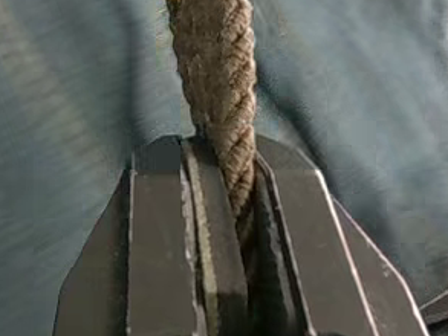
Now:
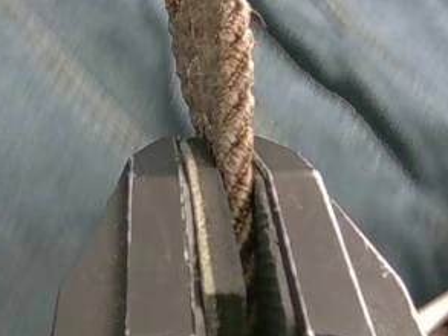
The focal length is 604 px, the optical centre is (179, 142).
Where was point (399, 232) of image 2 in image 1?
hidden
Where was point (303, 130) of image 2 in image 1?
hidden
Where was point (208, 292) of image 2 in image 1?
on the gripper
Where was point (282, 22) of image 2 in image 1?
hidden
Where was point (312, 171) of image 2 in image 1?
on the gripper
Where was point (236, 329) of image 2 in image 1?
on the gripper
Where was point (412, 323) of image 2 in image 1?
on the gripper
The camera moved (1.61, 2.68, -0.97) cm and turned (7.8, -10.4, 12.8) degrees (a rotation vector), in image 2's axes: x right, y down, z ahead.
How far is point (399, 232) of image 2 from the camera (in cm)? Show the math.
In image 1: hidden, so can't triangulate
Estimated depth ~ 17.9 cm
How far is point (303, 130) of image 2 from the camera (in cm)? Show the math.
In image 1: hidden, so can't triangulate
Estimated depth ~ 19.7 cm
